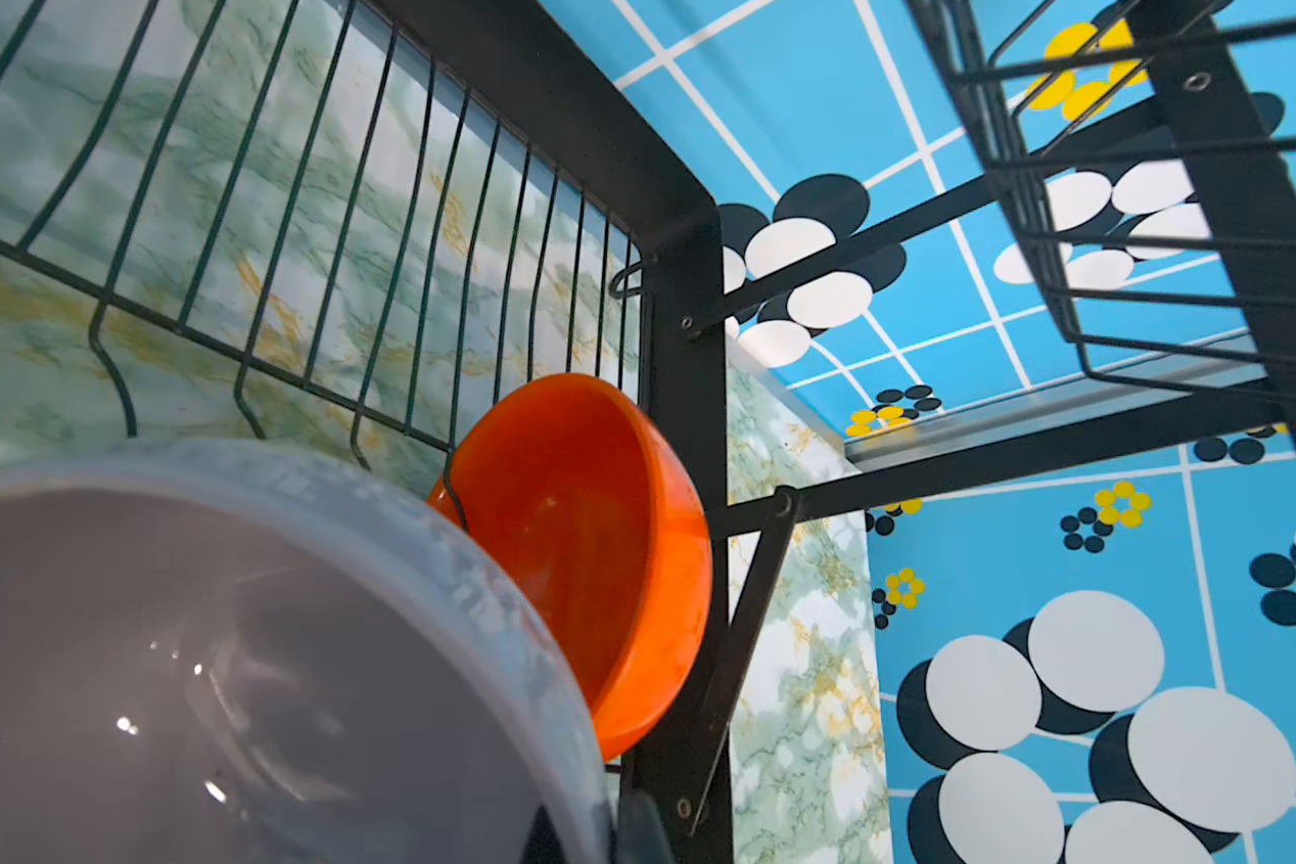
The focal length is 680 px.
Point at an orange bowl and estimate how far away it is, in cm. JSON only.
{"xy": [572, 484], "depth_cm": 22.5}
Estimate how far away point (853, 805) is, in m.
0.448
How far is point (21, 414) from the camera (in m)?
0.172
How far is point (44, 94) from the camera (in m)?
0.191
